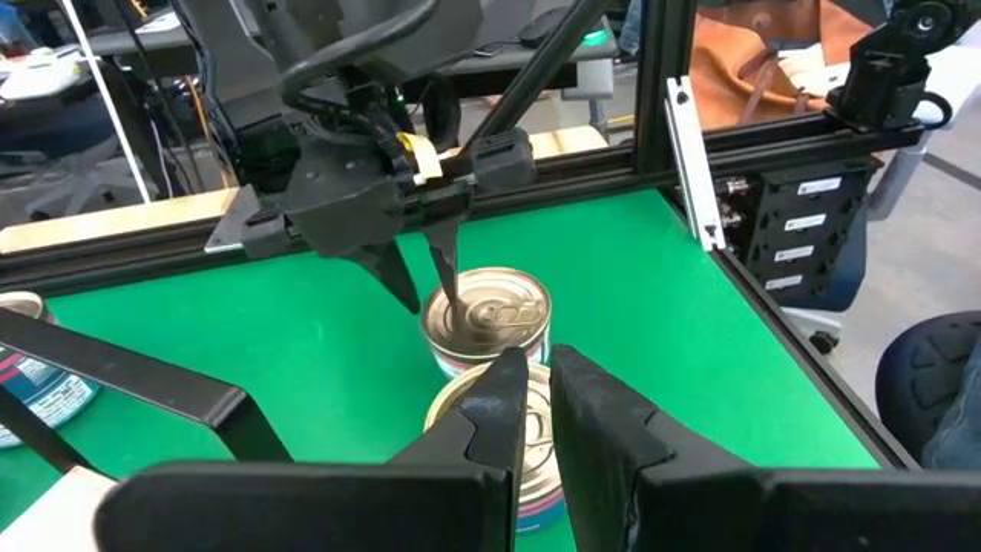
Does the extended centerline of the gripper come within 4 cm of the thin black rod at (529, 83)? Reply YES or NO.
NO
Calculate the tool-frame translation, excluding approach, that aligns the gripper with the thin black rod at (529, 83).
right: 0.016 m, up: 0.068 m
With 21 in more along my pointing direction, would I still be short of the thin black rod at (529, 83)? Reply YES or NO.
NO
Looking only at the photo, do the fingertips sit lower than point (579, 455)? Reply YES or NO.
NO
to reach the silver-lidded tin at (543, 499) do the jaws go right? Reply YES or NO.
YES
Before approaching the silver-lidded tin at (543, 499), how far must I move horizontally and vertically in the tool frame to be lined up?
right: 0.012 m, down: 0.119 m
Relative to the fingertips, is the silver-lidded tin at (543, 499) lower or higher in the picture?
lower
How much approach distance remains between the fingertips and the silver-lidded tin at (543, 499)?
~0.086 m
